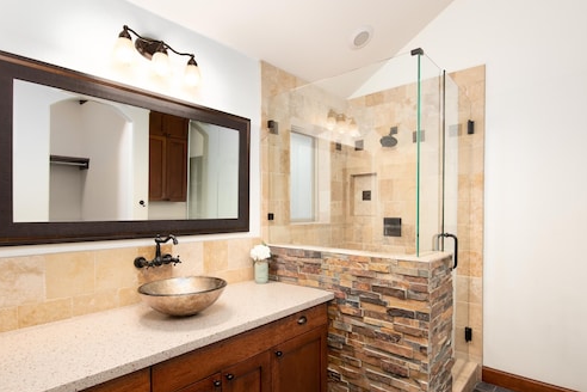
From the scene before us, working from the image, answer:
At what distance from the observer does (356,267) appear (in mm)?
1933

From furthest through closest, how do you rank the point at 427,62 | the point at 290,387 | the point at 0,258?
the point at 427,62, the point at 290,387, the point at 0,258

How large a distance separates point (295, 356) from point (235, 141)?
4.73 feet

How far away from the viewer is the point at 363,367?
6.18 ft

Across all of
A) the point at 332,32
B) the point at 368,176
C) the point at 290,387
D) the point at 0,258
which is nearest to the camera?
the point at 0,258

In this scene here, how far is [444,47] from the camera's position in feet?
9.24

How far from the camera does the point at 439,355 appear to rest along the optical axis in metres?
1.82

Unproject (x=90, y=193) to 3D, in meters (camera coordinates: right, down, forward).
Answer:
(-1.01, -0.01, 1.61)

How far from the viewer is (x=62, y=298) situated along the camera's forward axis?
1.48 metres

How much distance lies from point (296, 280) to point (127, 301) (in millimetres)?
1048

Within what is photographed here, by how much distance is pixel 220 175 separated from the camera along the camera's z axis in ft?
7.35

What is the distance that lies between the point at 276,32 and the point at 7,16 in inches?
58.6

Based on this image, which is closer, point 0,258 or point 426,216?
point 0,258

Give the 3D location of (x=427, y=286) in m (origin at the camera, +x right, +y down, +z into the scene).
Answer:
(0.69, 0.46, 1.68)

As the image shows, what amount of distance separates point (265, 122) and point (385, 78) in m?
0.95

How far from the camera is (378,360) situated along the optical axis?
1831mm

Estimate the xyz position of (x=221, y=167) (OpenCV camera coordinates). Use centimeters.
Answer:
(-49, -19, 225)

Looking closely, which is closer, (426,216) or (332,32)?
(426,216)

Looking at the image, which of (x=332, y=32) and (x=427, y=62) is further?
(x=332, y=32)

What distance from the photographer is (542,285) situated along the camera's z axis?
2.34 metres

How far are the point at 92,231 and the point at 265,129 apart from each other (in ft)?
4.62

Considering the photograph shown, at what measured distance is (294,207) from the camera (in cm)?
274

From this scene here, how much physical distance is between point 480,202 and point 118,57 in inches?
103
